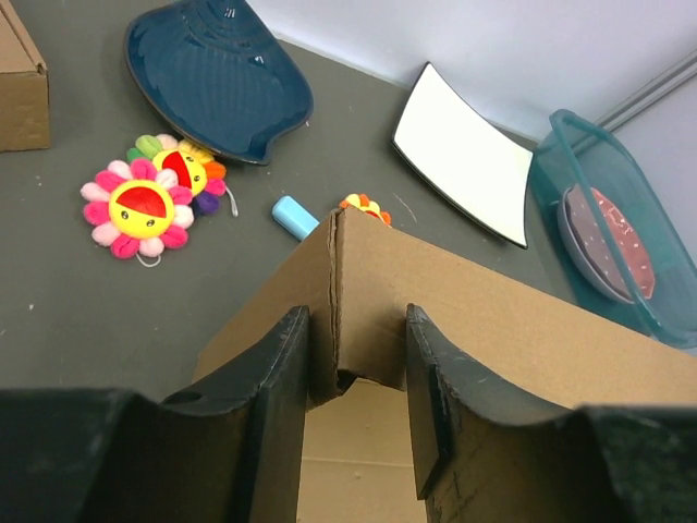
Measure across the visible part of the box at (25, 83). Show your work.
Real size: about 7.1 cm
Opposite edges: (25, 29), (25, 149)
Size in the image = 149 - 29 = 120 px
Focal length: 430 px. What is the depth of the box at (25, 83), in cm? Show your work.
Distance from the camera = focal length * real size / size in the image = 430 * 7.1 / 120 = 25.4 cm
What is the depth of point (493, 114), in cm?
70.8
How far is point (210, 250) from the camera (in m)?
0.317
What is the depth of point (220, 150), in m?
0.326
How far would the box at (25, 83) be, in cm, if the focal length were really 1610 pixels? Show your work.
Distance from the camera = focal length * real size / size in the image = 1610 * 7.1 / 120 = 95.3 cm
